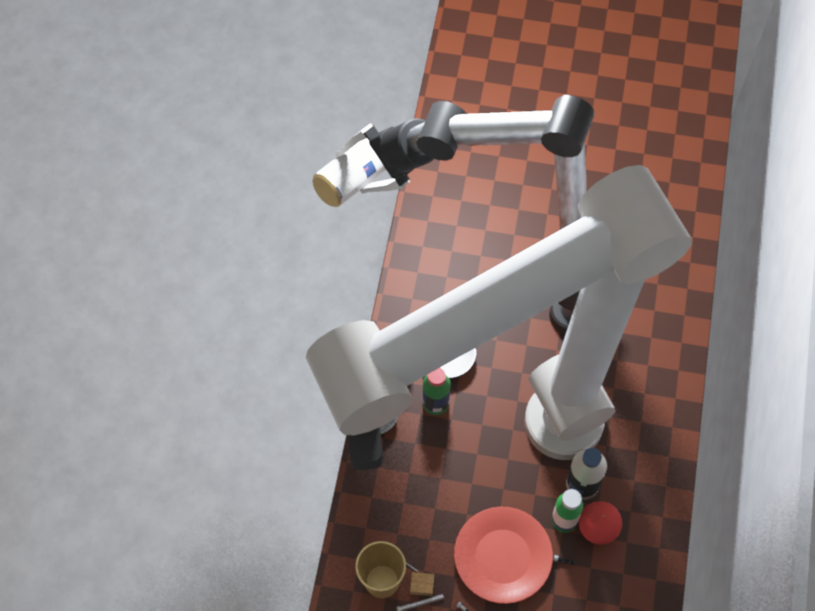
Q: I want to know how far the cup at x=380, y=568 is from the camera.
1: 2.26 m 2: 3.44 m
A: 1
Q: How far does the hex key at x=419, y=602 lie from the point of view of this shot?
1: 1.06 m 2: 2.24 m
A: 2
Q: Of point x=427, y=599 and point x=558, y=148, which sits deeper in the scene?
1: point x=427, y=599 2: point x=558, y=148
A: 1
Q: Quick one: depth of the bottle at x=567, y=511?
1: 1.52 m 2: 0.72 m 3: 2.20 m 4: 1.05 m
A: 3
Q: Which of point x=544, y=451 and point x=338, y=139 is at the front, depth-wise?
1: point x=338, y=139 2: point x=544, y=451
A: 2
